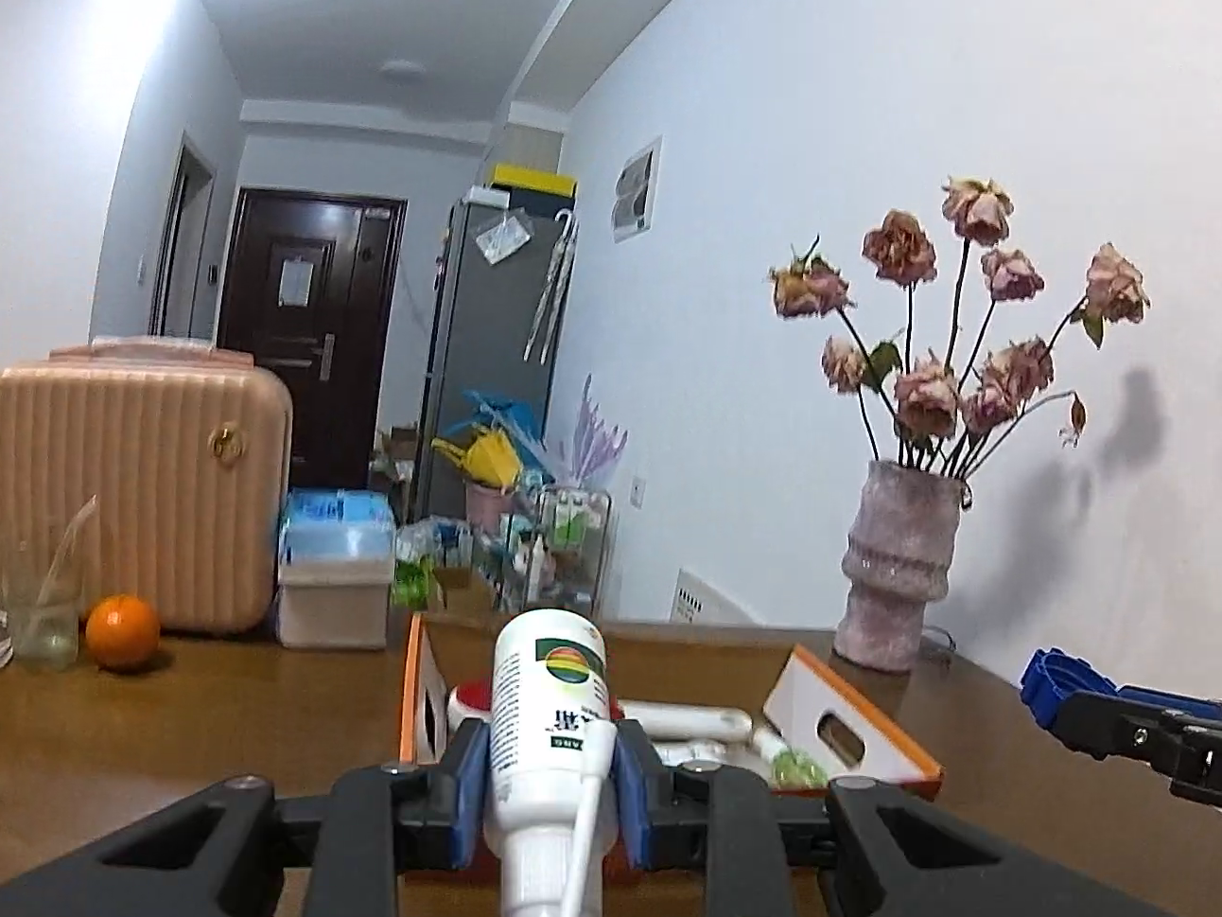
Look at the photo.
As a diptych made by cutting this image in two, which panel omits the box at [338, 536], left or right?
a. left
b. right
b
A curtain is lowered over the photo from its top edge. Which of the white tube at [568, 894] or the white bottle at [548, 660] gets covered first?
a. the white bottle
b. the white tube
a
